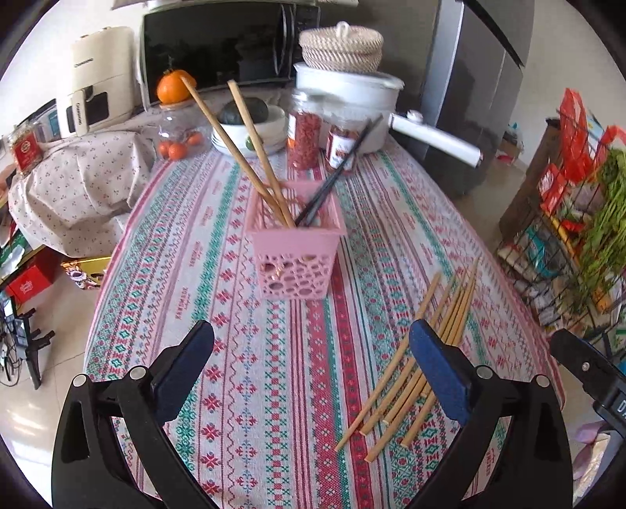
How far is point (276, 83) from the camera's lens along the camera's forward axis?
21.10 inches

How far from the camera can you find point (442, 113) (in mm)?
482

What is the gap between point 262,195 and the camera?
0.21m

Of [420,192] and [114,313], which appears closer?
[114,313]

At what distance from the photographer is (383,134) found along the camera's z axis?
1.517 feet

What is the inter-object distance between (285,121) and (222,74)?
0.807 feet

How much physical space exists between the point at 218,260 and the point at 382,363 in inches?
8.60

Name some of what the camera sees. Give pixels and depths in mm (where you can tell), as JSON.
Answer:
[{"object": "microwave", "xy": [219, 43]}, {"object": "pink perforated utensil holder", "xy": [295, 251], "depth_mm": 196}, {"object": "long handle", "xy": [443, 141], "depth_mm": 398}]

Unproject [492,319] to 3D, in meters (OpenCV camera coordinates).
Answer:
(0.236, 0.084, 0.244)

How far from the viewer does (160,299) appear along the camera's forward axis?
0.766 ft

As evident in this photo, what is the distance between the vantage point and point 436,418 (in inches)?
6.59

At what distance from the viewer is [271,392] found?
0.613 feet

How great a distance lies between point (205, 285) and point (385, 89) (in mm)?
446

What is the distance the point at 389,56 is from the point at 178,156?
62.5cm

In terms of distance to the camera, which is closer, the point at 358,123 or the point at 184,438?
the point at 184,438

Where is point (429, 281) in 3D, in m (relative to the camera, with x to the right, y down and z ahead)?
(0.149, 0.033, 0.283)

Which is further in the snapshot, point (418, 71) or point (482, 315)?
point (418, 71)

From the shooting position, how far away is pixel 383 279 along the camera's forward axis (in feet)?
0.92
